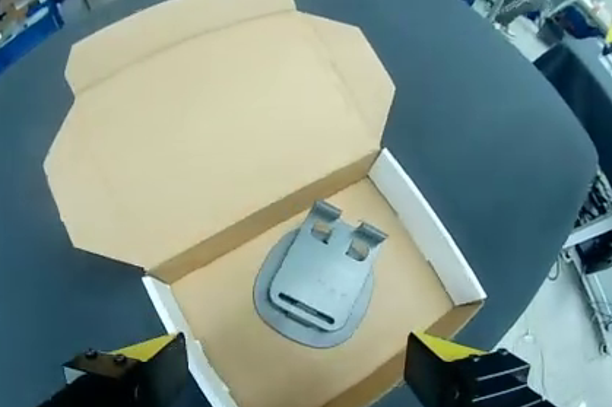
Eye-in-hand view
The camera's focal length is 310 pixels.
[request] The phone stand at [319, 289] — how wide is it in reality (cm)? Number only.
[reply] 8.7
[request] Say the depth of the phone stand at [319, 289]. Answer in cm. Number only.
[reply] 22.0
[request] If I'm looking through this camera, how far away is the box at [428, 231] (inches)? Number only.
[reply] 9.2
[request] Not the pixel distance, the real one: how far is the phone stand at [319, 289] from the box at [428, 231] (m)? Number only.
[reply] 0.101
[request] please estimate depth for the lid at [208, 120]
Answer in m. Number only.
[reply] 0.195
